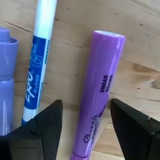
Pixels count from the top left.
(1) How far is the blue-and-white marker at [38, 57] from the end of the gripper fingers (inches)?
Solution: 2.0 inches
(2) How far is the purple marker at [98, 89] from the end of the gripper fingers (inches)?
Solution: 1.1 inches
